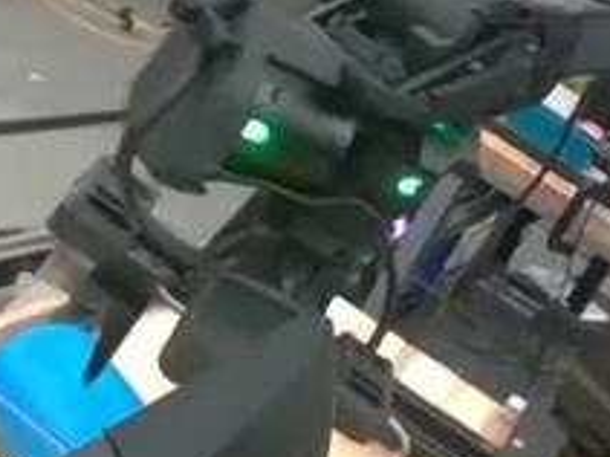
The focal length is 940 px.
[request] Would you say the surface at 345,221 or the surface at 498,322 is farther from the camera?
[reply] The surface at 498,322.
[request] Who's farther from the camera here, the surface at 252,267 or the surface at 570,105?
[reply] The surface at 570,105.
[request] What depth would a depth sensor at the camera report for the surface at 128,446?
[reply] Roughly 0.08 m.
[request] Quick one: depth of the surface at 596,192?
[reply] Roughly 1.98 m.
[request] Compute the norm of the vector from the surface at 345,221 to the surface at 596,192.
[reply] Roughly 1.69 m.
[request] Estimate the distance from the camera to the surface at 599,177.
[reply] Roughly 2.12 m.
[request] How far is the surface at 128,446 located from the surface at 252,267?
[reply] Roughly 0.36 m.
